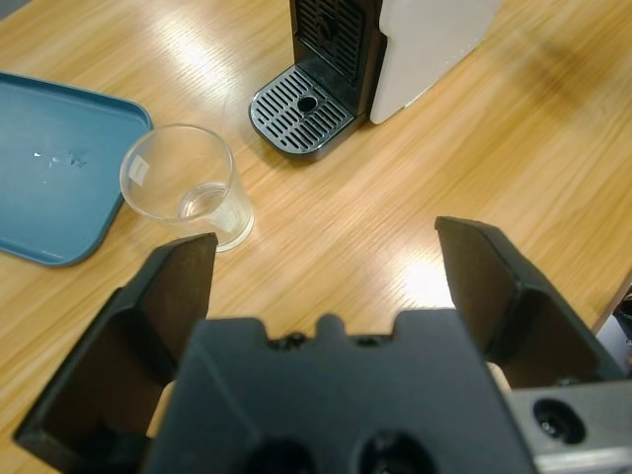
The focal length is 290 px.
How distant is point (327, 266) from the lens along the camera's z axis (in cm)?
26.2

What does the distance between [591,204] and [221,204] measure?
1.127 ft

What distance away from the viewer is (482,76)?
1.050ft

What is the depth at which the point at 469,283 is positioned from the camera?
0.317ft

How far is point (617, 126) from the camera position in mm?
310

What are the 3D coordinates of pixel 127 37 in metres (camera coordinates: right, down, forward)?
(-0.216, -0.242, 0.317)

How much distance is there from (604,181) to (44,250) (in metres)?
0.537

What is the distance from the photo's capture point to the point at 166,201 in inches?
9.89

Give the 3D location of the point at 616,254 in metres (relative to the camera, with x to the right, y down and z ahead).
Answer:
(0.279, -0.002, 0.272)

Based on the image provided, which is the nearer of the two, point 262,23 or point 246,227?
point 246,227

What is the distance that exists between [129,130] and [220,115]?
0.089 metres

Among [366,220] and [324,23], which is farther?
[366,220]

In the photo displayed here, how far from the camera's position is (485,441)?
4.0cm

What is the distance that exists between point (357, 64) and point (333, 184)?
3.86 inches

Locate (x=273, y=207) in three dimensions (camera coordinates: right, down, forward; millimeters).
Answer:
(-47, -45, 274)

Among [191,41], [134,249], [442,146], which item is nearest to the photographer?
[134,249]

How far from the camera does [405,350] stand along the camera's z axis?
0.173 ft

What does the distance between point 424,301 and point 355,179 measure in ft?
0.428

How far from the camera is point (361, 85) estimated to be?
23.9 centimetres

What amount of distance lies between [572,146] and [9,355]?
1.831 ft

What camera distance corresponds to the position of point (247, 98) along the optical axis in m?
0.303

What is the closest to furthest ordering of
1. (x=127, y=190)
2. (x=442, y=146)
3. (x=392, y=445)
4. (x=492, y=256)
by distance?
(x=392, y=445)
(x=492, y=256)
(x=127, y=190)
(x=442, y=146)

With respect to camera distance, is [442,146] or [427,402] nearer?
[427,402]
